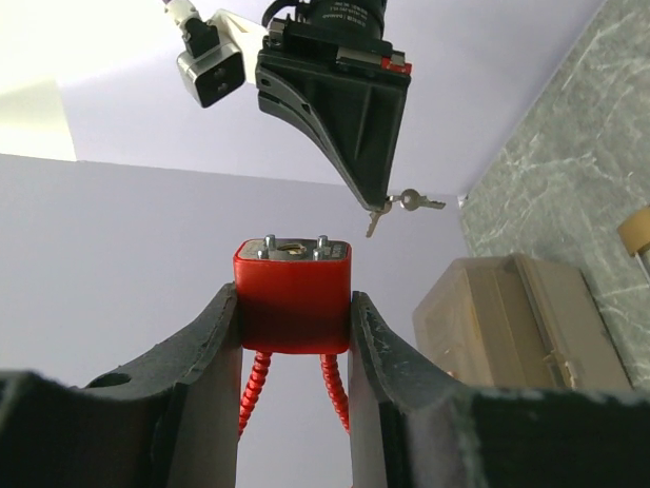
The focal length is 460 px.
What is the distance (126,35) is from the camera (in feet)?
2.505

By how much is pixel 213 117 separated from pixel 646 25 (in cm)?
72.3

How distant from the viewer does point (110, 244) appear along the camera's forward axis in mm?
893

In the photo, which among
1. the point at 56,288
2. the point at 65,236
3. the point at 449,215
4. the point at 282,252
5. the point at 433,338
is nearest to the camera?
the point at 282,252

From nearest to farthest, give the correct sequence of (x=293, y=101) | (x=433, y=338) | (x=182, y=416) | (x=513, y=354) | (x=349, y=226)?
(x=182, y=416)
(x=293, y=101)
(x=513, y=354)
(x=433, y=338)
(x=349, y=226)

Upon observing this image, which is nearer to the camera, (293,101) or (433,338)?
(293,101)

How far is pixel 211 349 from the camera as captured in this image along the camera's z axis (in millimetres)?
93

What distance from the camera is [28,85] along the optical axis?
84.2 cm

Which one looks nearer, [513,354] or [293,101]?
[293,101]

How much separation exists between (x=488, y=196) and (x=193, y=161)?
64.9 cm

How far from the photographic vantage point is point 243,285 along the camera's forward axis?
12.7 cm

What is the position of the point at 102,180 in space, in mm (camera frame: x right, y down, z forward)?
(-478, -136, 971)

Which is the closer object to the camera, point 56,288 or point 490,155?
point 56,288

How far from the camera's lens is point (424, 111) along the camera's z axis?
91.1 centimetres

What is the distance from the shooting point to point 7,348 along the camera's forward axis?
2.463 ft

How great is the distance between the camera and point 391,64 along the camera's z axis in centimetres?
29.4

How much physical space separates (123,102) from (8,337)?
47.0 centimetres

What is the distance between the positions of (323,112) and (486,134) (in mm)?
762

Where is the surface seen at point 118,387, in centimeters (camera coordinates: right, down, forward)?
(-3.2, 2.2, 7.0)

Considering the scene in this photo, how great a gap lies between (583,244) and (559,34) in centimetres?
37.1

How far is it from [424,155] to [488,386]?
22.90 inches

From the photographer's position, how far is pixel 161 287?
86.3 cm

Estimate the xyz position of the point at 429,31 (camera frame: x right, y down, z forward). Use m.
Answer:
(0.177, -0.361, 0.771)
